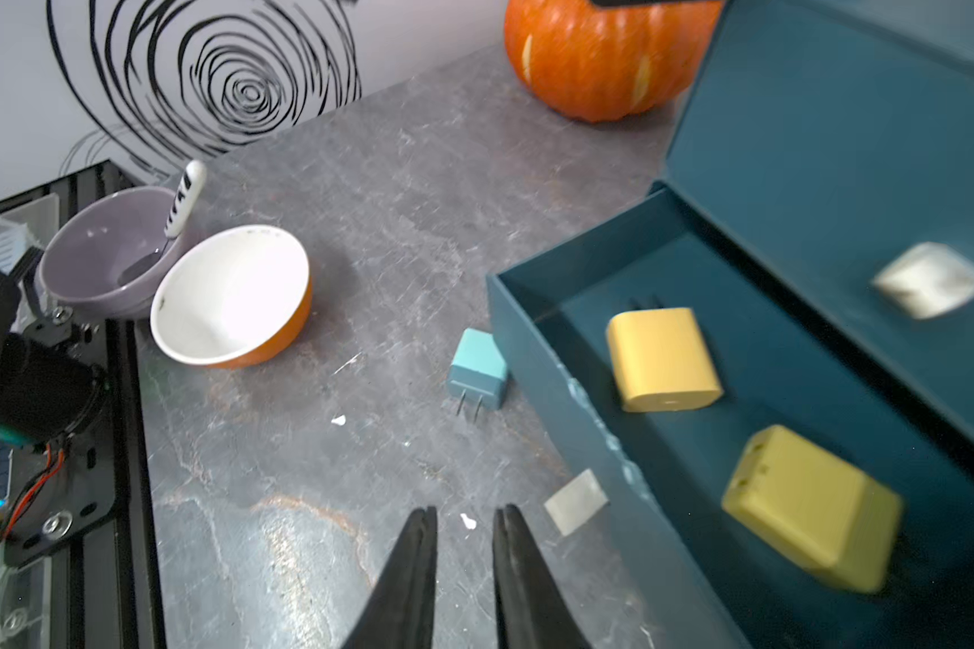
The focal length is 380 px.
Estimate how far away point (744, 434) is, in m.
0.18
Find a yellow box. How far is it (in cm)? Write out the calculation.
Location: (806, 501)
Edge pixels: (790, 559), (845, 461)
Size in pixels = sqrt((845 - 790)**2 + (559 - 461)**2) = 112 px
Actual size ~ 4.3 cm
Distance = focal length * actual size / size in pixels = 380 * 4.3 / 112 = 14.6 cm
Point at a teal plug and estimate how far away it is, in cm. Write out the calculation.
Location: (477, 371)
Edge pixels: (450, 367), (506, 379)
Size in pixels = sqrt((506 - 450)**2 + (379 - 367)**2) = 57 px
Actual size ~ 4.1 cm
Distance = focal length * actual size / size in pixels = 380 * 4.1 / 57 = 27.3 cm
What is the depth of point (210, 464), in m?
0.28
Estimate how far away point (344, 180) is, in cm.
42.4
